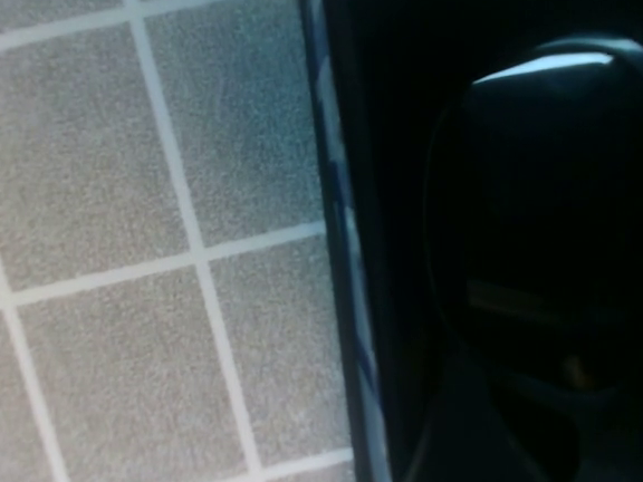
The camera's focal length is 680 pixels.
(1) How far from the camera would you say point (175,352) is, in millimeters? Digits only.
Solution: 142
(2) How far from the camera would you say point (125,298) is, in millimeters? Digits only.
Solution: 140
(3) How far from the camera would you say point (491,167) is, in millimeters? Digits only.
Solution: 136
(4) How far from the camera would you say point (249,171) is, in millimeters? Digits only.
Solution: 140
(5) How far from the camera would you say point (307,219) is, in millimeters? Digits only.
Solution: 141
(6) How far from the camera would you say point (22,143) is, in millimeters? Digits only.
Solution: 136
